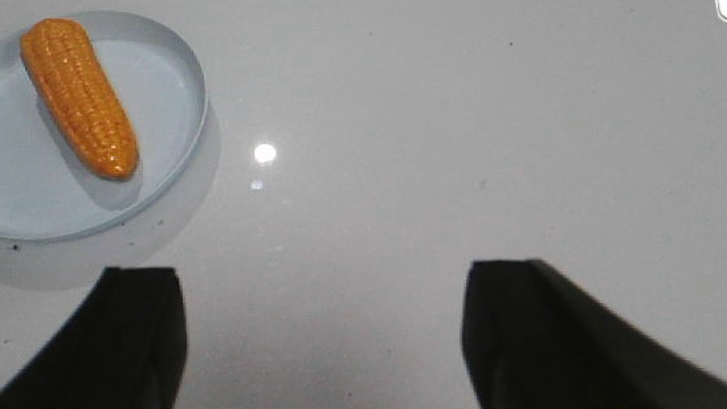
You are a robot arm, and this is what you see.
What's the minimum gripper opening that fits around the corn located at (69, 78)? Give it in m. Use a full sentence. Edge to edge, the corn located at (69, 78) spans 0.039 m.
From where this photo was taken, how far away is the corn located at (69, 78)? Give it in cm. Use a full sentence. The corn located at (69, 78) lies at roughly 41.7 cm from the camera.
